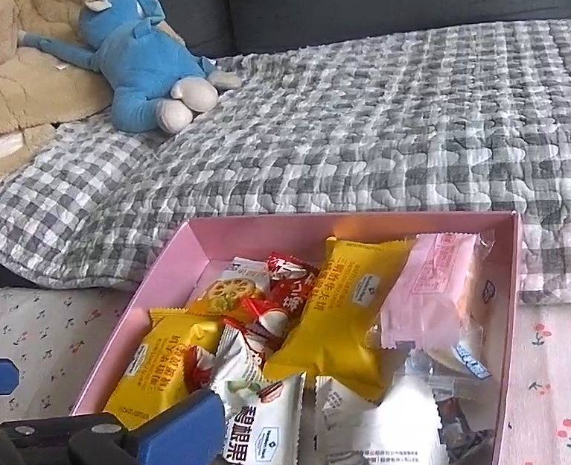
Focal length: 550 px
Tell me how far into the scene the point at (556, 334) sits, measured from the camera. No need to be exact.
Approximately 322 mm

how far away is the point at (497, 128) from the camera in this shot
No need to be exact.
Approximately 419 mm

If I'm looking through this camera, how far away is the point at (74, 80)? No need to be exact.
Approximately 850 mm

Compute the depth of the point at (539, 16) in camera coordinates. No need to be exact.
Approximately 715 mm

Estimate, in the real 3D scene, the distance from the point at (74, 80) to the point at (556, 334). No need to be exact.
Approximately 812 mm

For this image, determine the depth of the point at (459, 224). No need to be exact.
Approximately 346 mm

depth from camera for the point at (459, 283)
No need to be exact.
Approximately 268 mm

